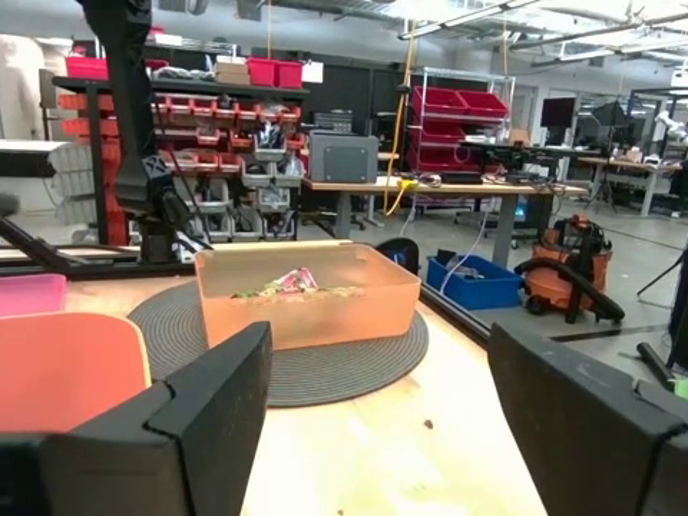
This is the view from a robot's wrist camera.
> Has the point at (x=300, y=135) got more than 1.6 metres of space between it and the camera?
Yes.
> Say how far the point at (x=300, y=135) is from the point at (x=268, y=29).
3.21 metres.
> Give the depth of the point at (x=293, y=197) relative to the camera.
2.52 metres.
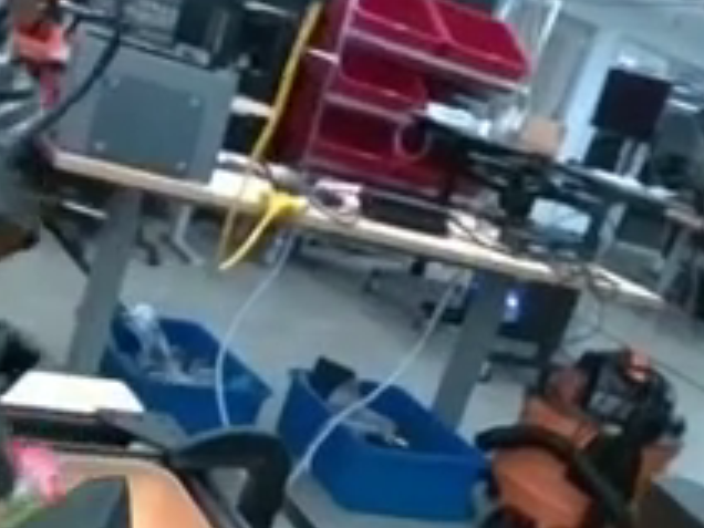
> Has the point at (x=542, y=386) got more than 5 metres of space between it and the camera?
No.
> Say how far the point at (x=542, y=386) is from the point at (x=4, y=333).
2.63 metres.
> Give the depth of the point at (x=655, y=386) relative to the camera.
2.86 metres.
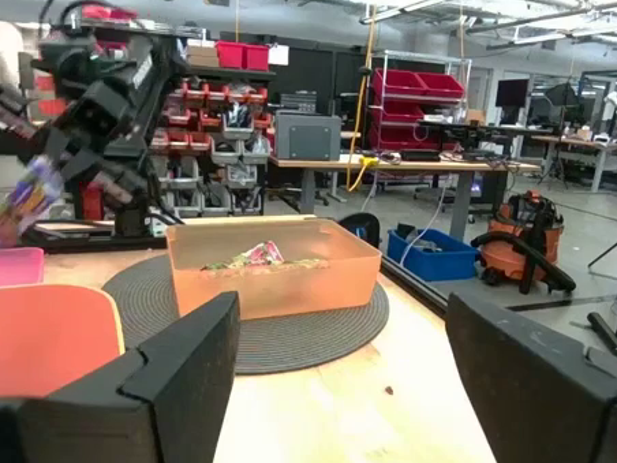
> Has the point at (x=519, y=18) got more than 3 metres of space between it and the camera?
Yes.
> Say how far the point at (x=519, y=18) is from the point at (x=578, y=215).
2.41 metres.
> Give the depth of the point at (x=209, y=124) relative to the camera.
2.31 metres.
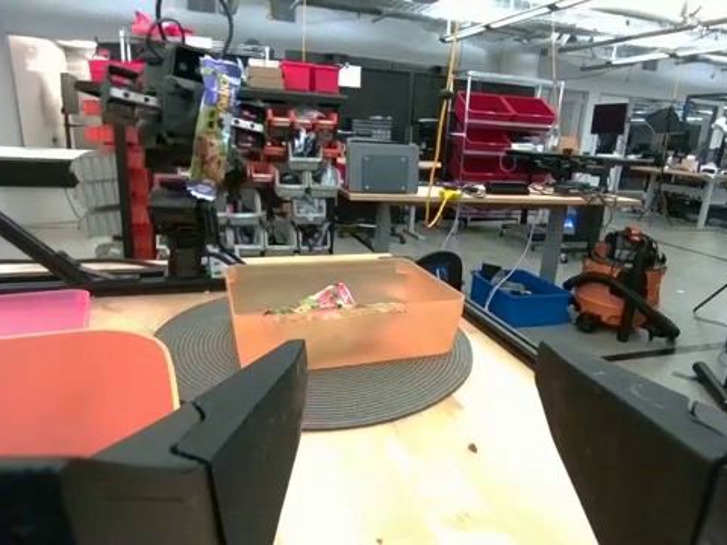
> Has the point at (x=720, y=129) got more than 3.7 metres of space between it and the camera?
Yes.
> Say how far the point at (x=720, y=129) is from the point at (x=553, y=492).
6.31 metres.
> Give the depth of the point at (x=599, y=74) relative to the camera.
5.26 metres.
